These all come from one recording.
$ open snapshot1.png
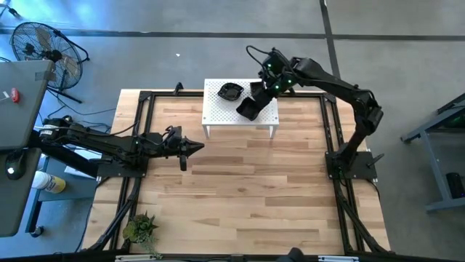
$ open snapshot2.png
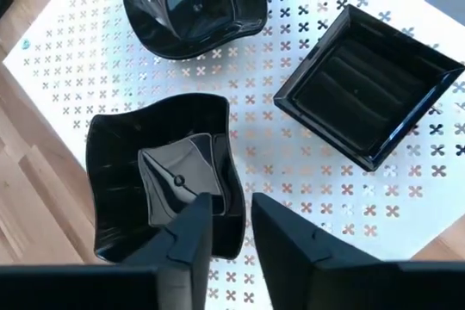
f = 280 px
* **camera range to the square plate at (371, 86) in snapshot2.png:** 149 mm.
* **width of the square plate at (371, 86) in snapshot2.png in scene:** 64 mm.
